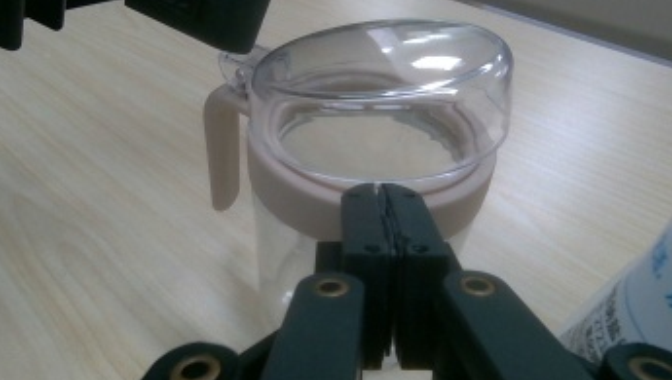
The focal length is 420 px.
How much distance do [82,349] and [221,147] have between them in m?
0.099

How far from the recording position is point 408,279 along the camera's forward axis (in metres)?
0.073

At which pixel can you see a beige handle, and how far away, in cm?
(223, 151), 17.6 cm

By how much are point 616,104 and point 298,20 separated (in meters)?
0.300

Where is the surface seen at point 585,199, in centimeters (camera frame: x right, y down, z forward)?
(15.2, 0.6, 25.6)

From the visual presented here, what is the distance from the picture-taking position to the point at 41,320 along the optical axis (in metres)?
0.179

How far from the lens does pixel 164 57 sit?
1.161ft

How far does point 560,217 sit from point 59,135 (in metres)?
0.312

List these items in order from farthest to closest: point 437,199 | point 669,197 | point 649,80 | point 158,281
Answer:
point 649,80
point 669,197
point 158,281
point 437,199

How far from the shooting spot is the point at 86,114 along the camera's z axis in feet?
0.948

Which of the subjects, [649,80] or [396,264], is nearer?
[396,264]

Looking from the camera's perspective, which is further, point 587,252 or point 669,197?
point 669,197

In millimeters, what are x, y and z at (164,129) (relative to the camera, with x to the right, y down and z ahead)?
(-114, -40, 283)

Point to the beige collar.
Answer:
(365,176)

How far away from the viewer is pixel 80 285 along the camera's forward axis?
19.3 cm

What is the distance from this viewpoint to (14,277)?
193mm

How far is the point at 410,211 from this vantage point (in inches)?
3.48

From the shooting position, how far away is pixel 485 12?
1.583 ft

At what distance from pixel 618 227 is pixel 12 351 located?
30.4 cm
